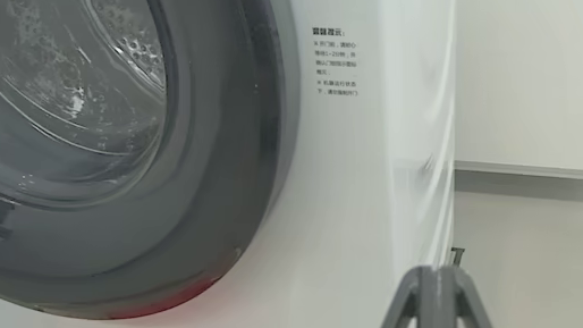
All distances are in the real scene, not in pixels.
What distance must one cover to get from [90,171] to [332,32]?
244 mm

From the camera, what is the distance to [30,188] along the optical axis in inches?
19.67

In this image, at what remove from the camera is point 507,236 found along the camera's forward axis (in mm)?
861

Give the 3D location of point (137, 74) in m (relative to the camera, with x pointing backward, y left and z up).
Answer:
(-0.419, 0.103, 0.060)

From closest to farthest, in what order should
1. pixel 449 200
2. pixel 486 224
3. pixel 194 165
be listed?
pixel 194 165 → pixel 449 200 → pixel 486 224

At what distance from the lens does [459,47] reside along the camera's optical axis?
0.87m

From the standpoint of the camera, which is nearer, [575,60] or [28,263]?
[28,263]

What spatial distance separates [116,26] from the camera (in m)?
0.41

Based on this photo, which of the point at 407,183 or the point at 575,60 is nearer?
the point at 407,183

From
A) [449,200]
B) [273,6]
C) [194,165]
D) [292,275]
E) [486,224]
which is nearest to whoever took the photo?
[273,6]

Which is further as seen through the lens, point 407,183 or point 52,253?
point 52,253

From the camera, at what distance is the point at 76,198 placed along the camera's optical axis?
483 mm

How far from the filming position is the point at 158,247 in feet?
1.38

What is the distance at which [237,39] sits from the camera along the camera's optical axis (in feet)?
1.03

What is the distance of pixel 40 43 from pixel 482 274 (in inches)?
24.31

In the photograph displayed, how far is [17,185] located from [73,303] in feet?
0.35

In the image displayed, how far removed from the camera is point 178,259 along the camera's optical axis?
0.41 m

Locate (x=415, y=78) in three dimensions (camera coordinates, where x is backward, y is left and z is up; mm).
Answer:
(-408, -89, 63)

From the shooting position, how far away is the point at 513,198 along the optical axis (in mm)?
964

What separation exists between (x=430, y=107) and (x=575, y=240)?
0.49m

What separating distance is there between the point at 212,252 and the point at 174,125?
0.09 metres

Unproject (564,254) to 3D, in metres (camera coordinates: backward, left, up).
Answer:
(-0.795, -0.416, -0.137)

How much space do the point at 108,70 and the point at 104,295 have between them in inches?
6.68
